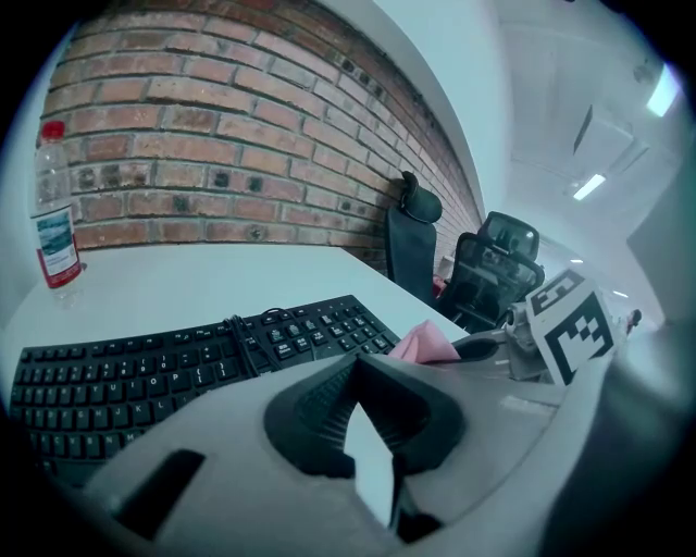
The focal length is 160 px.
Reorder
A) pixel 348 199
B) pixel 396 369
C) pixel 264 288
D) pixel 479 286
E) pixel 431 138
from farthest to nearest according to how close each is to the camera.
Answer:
pixel 479 286, pixel 431 138, pixel 348 199, pixel 264 288, pixel 396 369

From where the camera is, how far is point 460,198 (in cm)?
120.4

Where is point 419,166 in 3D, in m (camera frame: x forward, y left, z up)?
(0.670, -0.317, 0.522)

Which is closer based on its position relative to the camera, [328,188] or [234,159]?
[234,159]

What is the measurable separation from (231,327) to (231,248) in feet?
0.93

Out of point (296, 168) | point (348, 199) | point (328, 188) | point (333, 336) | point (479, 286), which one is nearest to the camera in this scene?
point (333, 336)

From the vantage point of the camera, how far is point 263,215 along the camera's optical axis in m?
0.38

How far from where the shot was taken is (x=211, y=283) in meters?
0.21

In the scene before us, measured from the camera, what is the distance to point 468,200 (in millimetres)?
1365

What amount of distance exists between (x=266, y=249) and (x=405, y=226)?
45.3 centimetres

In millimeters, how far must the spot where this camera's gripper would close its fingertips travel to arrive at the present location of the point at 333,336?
70

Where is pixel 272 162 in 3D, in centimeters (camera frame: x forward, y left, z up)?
(32.3, 19.3, 27.1)

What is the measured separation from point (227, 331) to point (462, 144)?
3.689 feet

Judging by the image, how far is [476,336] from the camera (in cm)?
16.7

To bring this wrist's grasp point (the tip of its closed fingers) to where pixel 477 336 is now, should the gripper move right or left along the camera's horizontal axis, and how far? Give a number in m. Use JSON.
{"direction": "right", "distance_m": 0.146}

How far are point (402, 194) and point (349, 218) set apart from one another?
0.30m

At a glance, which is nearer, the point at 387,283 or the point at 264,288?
the point at 264,288

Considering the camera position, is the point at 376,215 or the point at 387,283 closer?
the point at 387,283

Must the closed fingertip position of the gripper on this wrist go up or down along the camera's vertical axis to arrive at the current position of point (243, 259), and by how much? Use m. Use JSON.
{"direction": "up", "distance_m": 0.088}

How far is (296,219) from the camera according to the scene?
44.0cm

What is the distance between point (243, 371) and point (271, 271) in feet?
0.74

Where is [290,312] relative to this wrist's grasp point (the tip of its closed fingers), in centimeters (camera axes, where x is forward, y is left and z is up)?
(7.1, 8.0, 1.0)

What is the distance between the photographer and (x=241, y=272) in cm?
26.5

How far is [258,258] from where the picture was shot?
1.084 feet

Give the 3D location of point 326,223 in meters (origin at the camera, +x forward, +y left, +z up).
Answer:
(0.516, 0.085, 0.170)

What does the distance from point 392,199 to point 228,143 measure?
602 mm

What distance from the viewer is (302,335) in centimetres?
15.9
